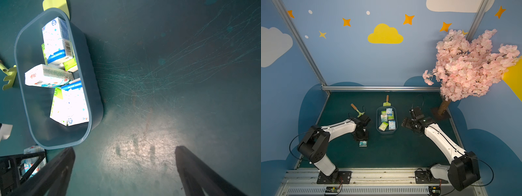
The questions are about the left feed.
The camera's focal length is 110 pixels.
Operator: Would the gripper have to move left or right to meet the dark slate-blue storage box near (x=95, y=95)?
Robot: left
Operator: what's the forward distance to the toy rake near (x=9, y=74) from the fingertips along the tool axis
Roughly is fine.
Robot: 259 millimeters
Operator: Distance the end effector must still advance to draw level with the dark slate-blue storage box near (x=95, y=95)? Roughly is fine.
Robot: 132 millimeters
